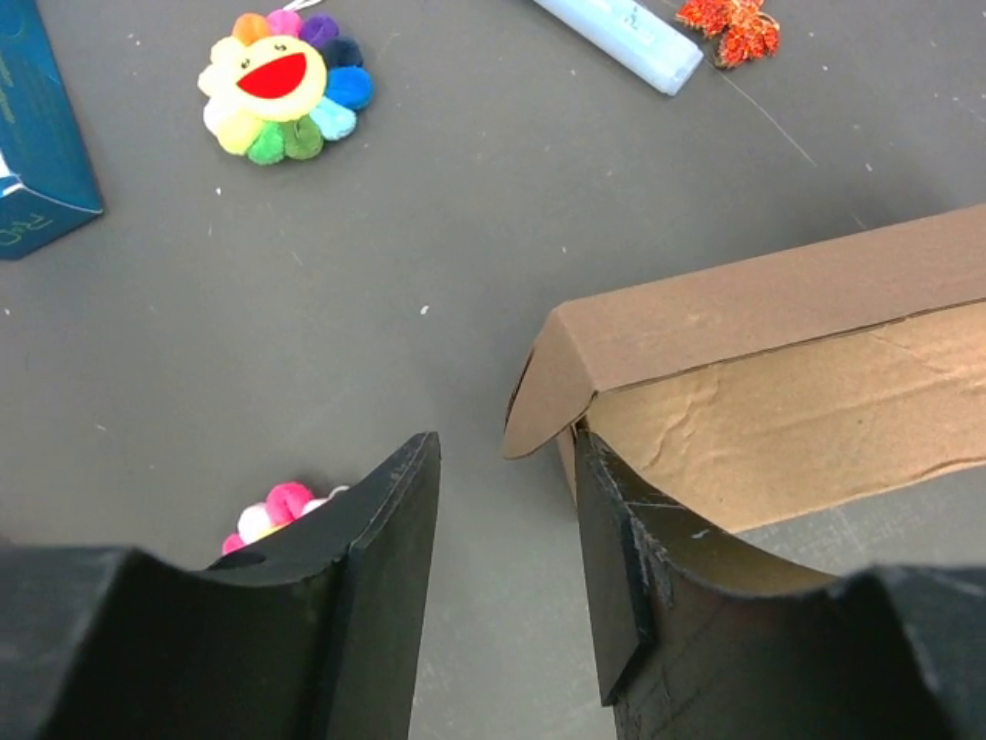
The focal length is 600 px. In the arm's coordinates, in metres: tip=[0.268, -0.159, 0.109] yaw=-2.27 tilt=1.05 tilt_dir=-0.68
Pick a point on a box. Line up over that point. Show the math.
Box: at (50, 196)
Going straight down, the gripper lands at: (516, 461)
Offset right in the image ~ -0.180 m
Offset up in the image ~ 0.101 m
Image right, in the arm's axes = (cos(yaw), sin(yaw)) = (cos(-2.27), sin(-2.27)) = (-0.644, -0.765)
Image up, in the arm's axes = (-sin(yaw), cos(yaw)) = (0.765, -0.644)
Move = offset right * image right + offset up * image up = -0.180 * (-0.644, -0.765) + 0.101 * (0.765, -0.644) = (0.193, 0.073) m
Target = tip + move = (0.268, -0.159) + (0.193, 0.073) = (0.461, -0.086) m
Length of the move = sqrt(0.193**2 + 0.073**2) = 0.206 m
Lined up before moving (within 0.02 m)? 0.206 >= 0.02, so no
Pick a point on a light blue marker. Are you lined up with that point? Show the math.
Light blue marker: at (624, 30)
Going straight down, the gripper lands at: (516, 461)
Offset right in the image ~ 0.046 m
Offset up in the image ~ 0.176 m
Image right, in the arm's axes = (cos(yaw), sin(yaw)) = (cos(-2.27), sin(-2.27)) = (-0.644, -0.765)
Image up, in the arm's axes = (-sin(yaw), cos(yaw)) = (0.765, -0.644)
Move = offset right * image right + offset up * image up = 0.046 * (-0.644, -0.765) + 0.176 * (0.765, -0.644) = (0.105, -0.149) m
Target = tip + move = (0.268, -0.159) + (0.105, -0.149) = (0.373, -0.308) m
Length of the move = sqrt(0.105**2 + (-0.149)**2) = 0.182 m
Lined up (within 0.02 m)? 0.182 >= 0.02, so no
